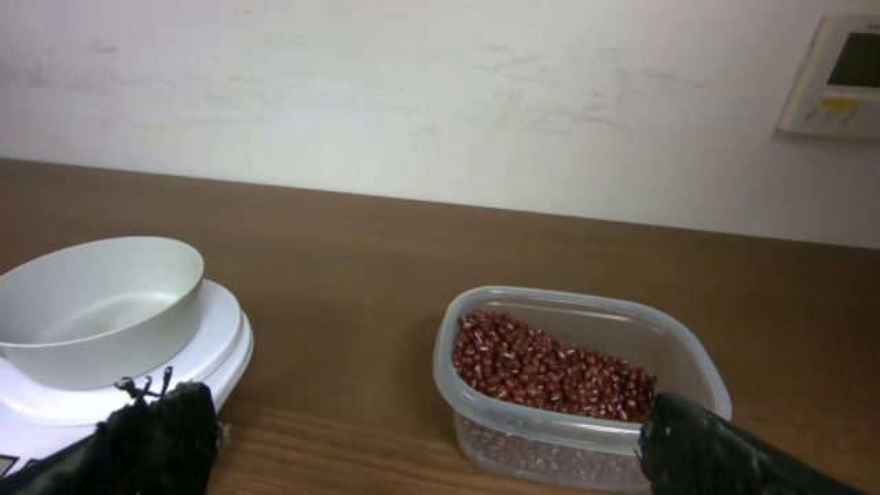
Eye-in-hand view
<question>Hooking the white scale @ (50,417) and towing it rightward across the picture would take it which way, toward the centre or away from the centre?</question>
<answer>toward the centre</answer>
<question>For the bowl @ (96,318) to come late in a sideways sweep across the picture, which side should the sweep start on, left or right?</question>
<answer>right</answer>
<question>Poking the white scale @ (50,417) so it moves toward the image's vertical centre line: right or left side?</question>
<answer>left</answer>
